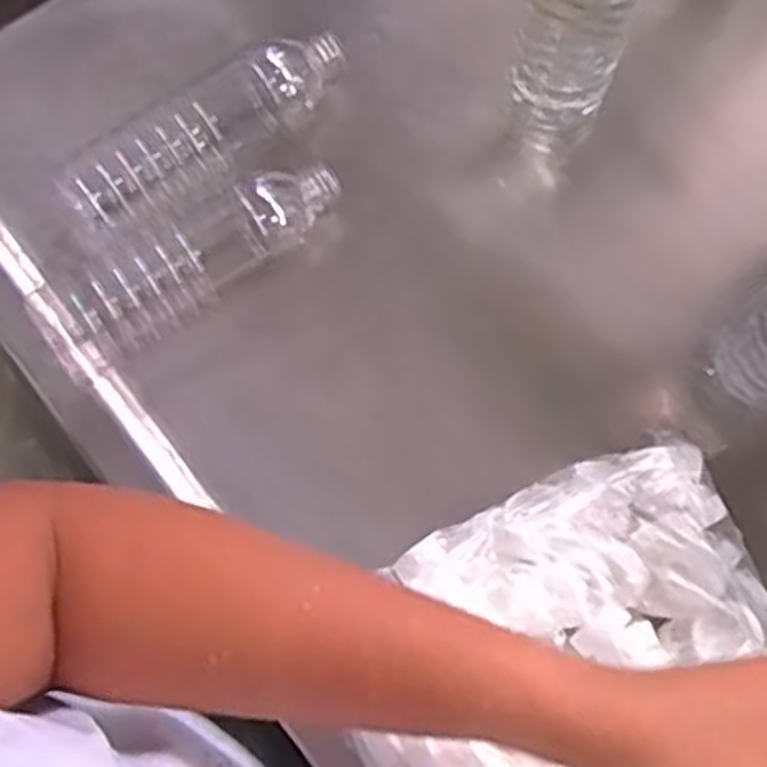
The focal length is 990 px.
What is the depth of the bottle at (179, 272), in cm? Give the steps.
Edge pixels: (64, 327), (340, 190)
Real size ≈ 16.8 cm
Size in the image = √((340 - 64)² + (327 - 190)²) = 308 px
Depth = focal length · real size / size in the image = 990 · 16.8 / 308 = 54.0 cm
